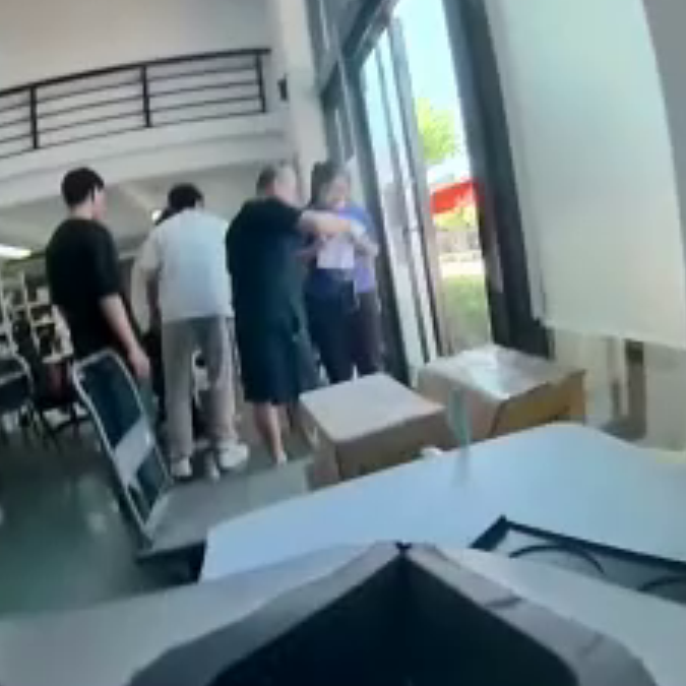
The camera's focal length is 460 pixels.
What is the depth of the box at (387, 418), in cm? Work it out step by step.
Physical span ~ 29.4 cm
Endpoints: (315, 439), (433, 405)
Span in the image = sqrt((433 - 315)**2 + (439 - 405)**2) = 123 px
Distance from the camera = focal length * physical span / span in the image = 460 * 29.4 / 123 = 110.0 cm
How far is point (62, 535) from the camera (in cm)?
208.7
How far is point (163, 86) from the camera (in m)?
4.150
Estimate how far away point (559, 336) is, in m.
1.682
